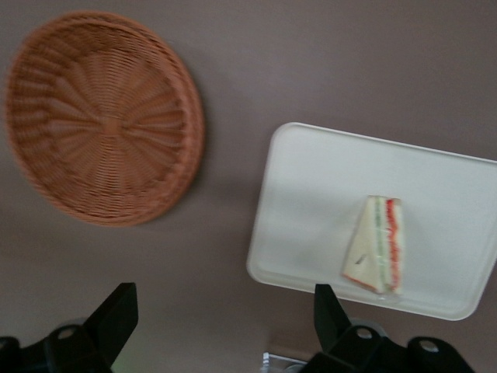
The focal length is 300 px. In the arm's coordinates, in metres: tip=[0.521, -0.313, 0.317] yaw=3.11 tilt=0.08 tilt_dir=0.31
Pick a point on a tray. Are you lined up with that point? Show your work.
Tray: pixel (311, 194)
Spot straight below the gripper: (257, 184)
Gap right in the picture ≈ 0.083 m
Gap up in the picture ≈ -0.014 m
Picture right, in the arm's axes = (cos(yaw), sin(yaw)) = (cos(3.11), sin(3.11)) = (-1.000, 0.032)
Picture up, in the arm's axes = (-sin(yaw), cos(yaw)) = (-0.032, -1.000)
Move = gap right * picture right + gap up * picture up = 0.083 * (-1.000, 0.032) + (-0.014) * (-0.032, -1.000) = (-0.083, 0.017) m
New position = tip + move = (0.521, -0.313) + (-0.083, 0.017) = (0.438, -0.296) m
Length of the move = sqrt((-0.083)^2 + 0.017^2) = 0.085 m
Lined up (within 0.02 m)? 0.085 >= 0.02, so no
